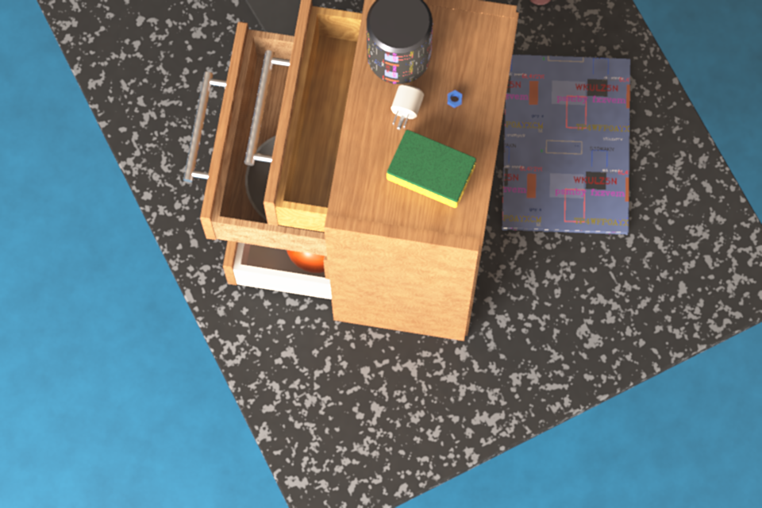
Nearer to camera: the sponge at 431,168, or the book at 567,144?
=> the sponge
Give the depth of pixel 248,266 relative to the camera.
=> 9.1 ft
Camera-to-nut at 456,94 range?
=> 8.0 ft
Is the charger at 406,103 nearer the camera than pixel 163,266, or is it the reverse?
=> the charger at 406,103
